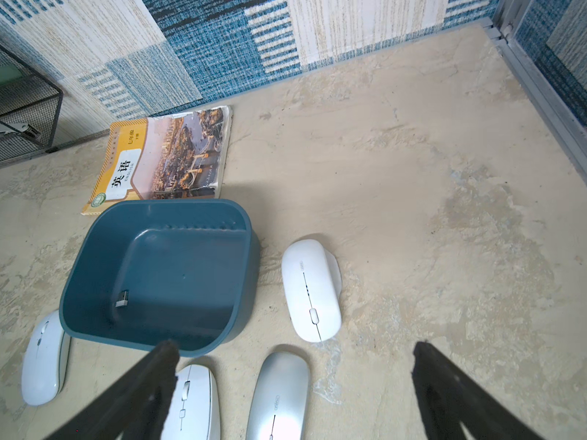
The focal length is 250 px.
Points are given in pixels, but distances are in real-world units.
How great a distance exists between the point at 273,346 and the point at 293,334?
27mm

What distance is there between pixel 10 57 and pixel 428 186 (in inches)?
26.94

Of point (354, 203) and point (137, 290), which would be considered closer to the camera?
point (354, 203)

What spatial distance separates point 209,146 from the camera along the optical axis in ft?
1.397

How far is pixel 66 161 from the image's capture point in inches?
21.22

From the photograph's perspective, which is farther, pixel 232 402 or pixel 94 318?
pixel 94 318

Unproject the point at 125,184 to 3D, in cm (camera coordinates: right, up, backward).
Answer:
(-30.1, 5.9, -44.4)

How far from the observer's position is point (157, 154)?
1.489 ft

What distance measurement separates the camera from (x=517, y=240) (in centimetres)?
27.2

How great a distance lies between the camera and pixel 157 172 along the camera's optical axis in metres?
0.434

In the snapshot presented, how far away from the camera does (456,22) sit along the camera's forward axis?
16.96 inches

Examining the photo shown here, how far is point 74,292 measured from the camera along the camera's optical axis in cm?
32.6

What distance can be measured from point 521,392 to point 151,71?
0.671m

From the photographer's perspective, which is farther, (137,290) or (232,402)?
(137,290)

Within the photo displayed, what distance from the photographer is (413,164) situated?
0.337 meters

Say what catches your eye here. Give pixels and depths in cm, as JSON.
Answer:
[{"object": "small silver USB receiver", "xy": [121, 299], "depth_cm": 36.5}]

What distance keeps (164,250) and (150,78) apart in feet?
1.047

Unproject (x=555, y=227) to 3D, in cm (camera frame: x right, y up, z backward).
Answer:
(28.7, -0.7, -26.8)
